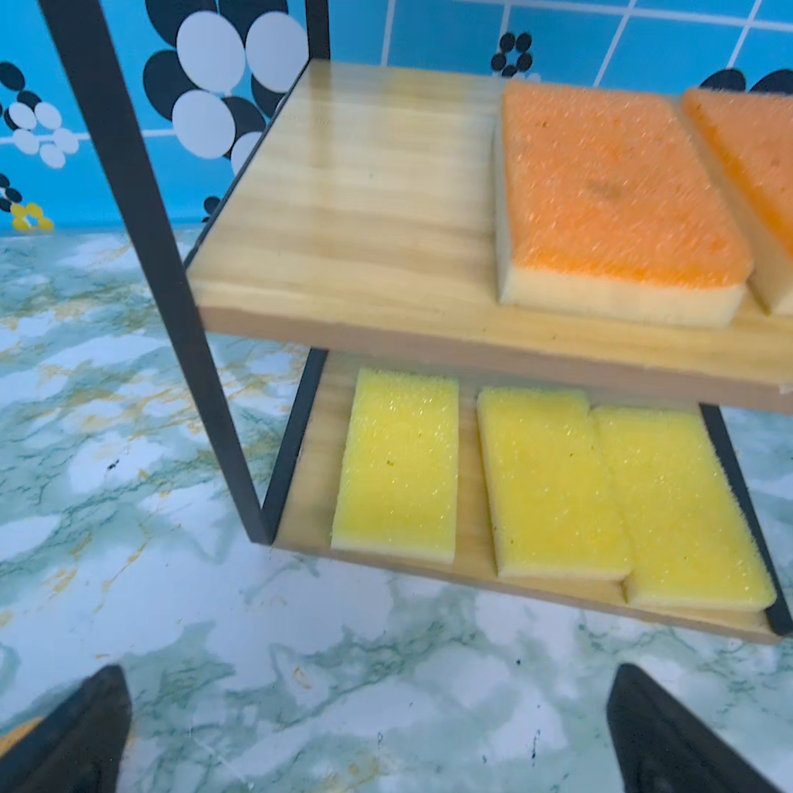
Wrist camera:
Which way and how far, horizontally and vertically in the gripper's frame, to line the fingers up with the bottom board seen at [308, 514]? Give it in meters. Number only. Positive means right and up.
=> [-0.032, -0.097]
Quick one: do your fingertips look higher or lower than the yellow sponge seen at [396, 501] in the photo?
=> Lower.
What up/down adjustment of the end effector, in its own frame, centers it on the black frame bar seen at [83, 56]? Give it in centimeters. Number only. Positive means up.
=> 10.3
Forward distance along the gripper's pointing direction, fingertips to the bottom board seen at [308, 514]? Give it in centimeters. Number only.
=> 17.6
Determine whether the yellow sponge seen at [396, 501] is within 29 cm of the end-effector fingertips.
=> Yes.
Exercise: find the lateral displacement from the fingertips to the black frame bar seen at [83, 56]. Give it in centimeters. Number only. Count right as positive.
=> -5.9
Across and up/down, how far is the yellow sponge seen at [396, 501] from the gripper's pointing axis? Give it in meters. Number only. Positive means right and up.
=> [0.019, -0.078]
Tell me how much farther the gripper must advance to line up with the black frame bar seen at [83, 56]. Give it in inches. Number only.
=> 2.5
